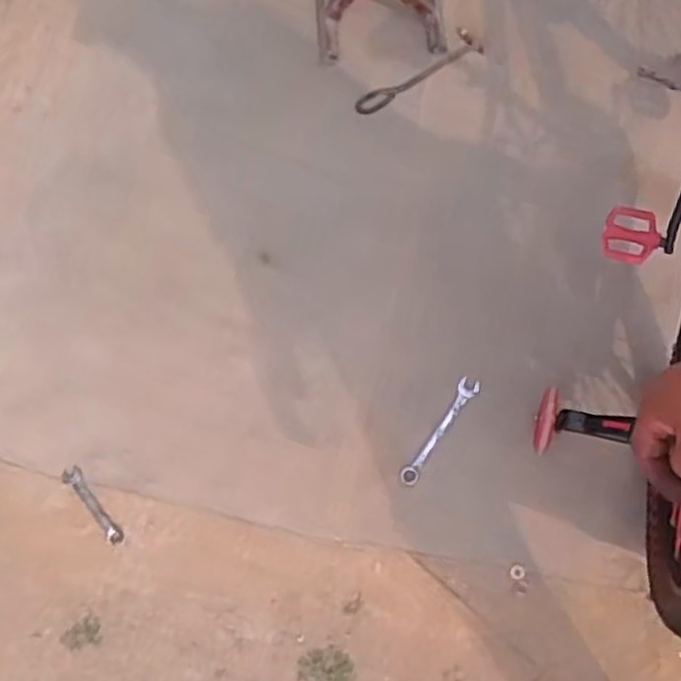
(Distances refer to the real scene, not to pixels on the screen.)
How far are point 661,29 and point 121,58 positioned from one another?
111.7cm

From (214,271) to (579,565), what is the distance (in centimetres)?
78.5

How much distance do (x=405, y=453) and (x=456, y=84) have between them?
2.582 feet

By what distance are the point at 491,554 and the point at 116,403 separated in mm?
660

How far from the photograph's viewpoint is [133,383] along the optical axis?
131.9cm

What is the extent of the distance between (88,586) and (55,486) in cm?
16.9

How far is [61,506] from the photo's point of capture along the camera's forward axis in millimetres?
1244

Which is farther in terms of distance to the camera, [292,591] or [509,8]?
[509,8]

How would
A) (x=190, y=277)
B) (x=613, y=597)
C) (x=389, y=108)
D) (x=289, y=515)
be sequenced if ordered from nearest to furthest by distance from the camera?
(x=613, y=597), (x=289, y=515), (x=190, y=277), (x=389, y=108)

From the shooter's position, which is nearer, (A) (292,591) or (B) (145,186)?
(A) (292,591)

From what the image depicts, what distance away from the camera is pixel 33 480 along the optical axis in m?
1.27

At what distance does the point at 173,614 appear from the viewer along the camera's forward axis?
117.1 cm

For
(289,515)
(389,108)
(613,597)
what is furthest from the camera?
(389,108)

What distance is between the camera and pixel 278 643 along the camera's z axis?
1.14 m

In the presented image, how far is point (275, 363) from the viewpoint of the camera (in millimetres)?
1292

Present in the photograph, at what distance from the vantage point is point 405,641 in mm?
1122

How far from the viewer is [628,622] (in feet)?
3.50

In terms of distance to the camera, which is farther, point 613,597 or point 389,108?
point 389,108

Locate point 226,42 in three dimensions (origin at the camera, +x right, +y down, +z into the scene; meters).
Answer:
(-0.245, -0.641, 1.580)

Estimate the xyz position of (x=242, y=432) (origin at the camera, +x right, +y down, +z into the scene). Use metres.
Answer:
(-0.158, 0.147, 1.258)

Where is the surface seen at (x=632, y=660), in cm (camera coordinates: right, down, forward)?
(41.0, 44.6, 105.4)

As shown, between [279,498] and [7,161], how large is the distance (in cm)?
87.1

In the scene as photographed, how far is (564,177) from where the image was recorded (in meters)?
1.43
